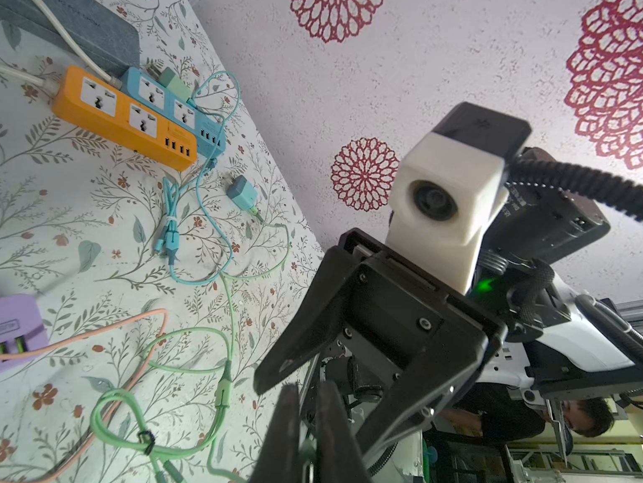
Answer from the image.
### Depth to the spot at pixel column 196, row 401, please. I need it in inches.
around 13.0 inches

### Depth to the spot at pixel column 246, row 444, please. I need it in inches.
around 14.5 inches

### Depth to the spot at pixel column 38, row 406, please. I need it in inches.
around 8.7 inches

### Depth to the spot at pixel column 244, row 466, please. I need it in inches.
around 14.0 inches

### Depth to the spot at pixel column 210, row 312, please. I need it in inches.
around 15.1 inches

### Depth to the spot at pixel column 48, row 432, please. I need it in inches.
around 8.7 inches

